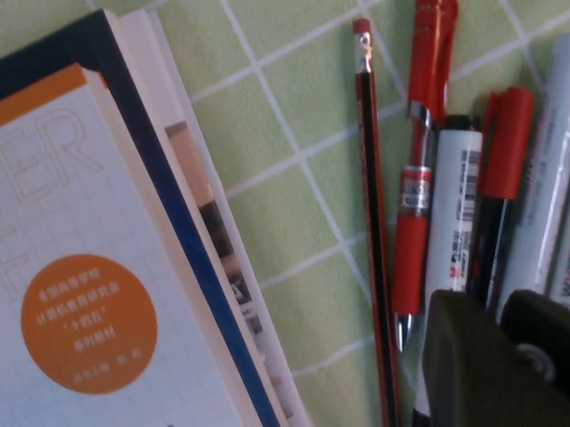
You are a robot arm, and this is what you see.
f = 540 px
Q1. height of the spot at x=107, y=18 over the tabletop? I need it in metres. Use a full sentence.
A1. The spot at x=107, y=18 is 0.02 meters above the tabletop.

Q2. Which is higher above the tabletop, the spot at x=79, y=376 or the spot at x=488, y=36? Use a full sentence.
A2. The one that's higher is the spot at x=79, y=376.

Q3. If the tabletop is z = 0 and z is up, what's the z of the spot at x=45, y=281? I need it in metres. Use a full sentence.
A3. The spot at x=45, y=281 is 0.04 meters above the tabletop.

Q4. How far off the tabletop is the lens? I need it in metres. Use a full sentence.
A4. The lens's height over the tabletop is 0.22 meters.

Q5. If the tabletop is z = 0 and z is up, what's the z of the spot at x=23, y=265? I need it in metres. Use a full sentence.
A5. Relative to the tabletop, the height of the spot at x=23, y=265 is 0.04 meters.

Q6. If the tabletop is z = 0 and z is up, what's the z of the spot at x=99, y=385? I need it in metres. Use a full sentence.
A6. The spot at x=99, y=385 is 0.04 meters above the tabletop.

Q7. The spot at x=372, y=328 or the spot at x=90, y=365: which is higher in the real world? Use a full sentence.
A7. Of the spot at x=372, y=328 and the spot at x=90, y=365, the spot at x=90, y=365 is higher.

